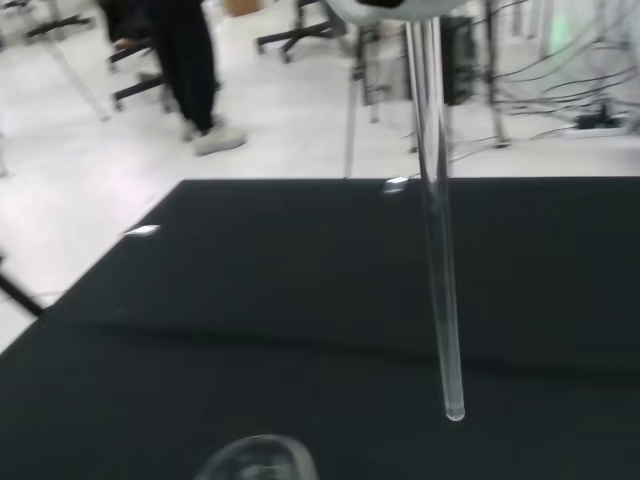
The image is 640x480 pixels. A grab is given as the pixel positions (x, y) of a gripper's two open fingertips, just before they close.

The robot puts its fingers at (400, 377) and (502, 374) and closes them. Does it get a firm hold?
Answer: Yes

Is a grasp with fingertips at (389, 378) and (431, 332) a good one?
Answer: No

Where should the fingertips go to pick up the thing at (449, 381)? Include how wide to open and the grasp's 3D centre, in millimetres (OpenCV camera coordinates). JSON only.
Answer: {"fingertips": [[441, 310], [457, 440]], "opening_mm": 76, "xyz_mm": [54, 54, 262]}

